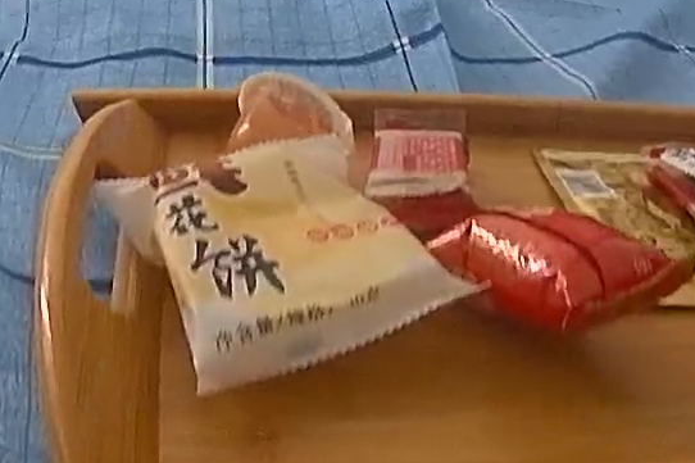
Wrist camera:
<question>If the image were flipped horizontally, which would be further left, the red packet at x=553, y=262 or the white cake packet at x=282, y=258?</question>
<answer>the red packet</answer>
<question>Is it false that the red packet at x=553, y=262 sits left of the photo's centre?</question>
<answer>yes</answer>
